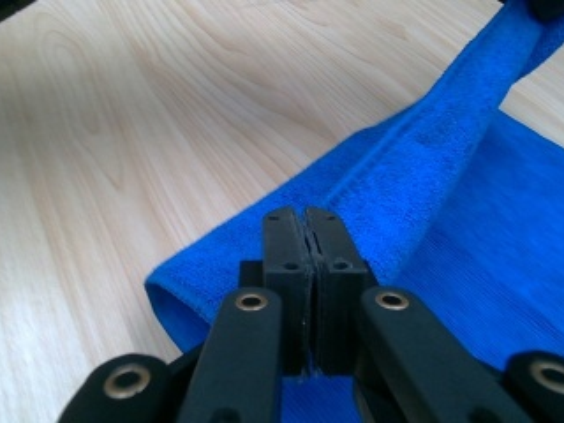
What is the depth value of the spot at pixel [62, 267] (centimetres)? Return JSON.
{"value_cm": 17.8}
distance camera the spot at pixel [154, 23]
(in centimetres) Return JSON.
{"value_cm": 31.6}
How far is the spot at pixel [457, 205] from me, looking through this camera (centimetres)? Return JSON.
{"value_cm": 24.1}
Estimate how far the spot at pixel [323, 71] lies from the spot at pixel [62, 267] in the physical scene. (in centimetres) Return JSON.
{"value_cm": 23.7}
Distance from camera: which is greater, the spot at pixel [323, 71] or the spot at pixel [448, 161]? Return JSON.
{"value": "spot at pixel [323, 71]"}
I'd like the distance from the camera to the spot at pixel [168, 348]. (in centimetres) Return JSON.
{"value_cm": 16.3}
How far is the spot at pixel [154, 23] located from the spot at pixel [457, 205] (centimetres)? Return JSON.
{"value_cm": 27.5}
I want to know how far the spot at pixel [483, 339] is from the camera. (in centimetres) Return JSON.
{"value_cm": 18.7}
